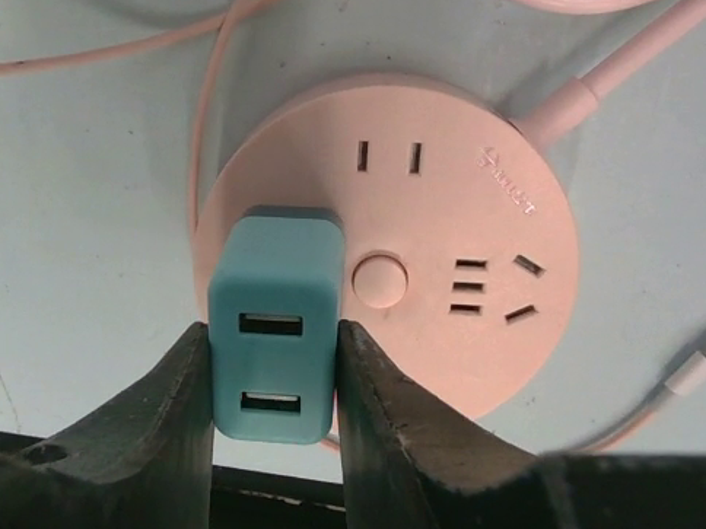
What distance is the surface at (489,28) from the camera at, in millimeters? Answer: 164 millimeters
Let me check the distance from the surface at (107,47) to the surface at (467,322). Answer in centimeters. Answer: 12.1 centimeters
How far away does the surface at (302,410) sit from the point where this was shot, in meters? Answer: 0.131 meters
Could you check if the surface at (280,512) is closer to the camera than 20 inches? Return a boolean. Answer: True
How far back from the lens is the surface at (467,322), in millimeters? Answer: 169 millimeters
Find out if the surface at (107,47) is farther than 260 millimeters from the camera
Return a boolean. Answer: False
